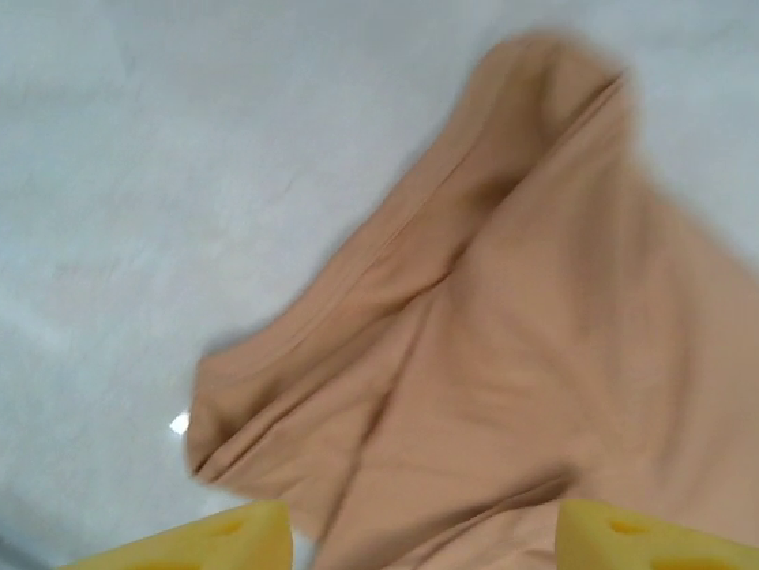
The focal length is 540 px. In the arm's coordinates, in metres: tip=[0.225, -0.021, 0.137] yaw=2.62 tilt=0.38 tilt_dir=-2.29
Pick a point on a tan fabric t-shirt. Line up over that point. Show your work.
Tan fabric t-shirt: at (563, 352)
Spot straight below the gripper: (396, 388)
Error right in the image ≈ 0.070 m
Error up in the image ≈ 0.013 m
Image right, in the arm's axes = (cos(yaw), sin(yaw)) = (cos(2.62), sin(2.62)) = (-0.867, 0.498)
Image up, in the arm's axes = (-sin(yaw), cos(yaw)) = (-0.498, -0.867)
Move = error right × image right + error up × image up = 0.070 × (-0.867, 0.498) + 0.013 × (-0.498, -0.867) = (-0.067, 0.024) m
New position = tip + move = (0.225, -0.021) + (-0.067, 0.024) = (0.158, 0.003) m
Length of the move = √((-0.067)² + 0.024²) = 0.071 m
Lined up before moving (within 0.02 m)? 0.071 ≥ 0.02, so no
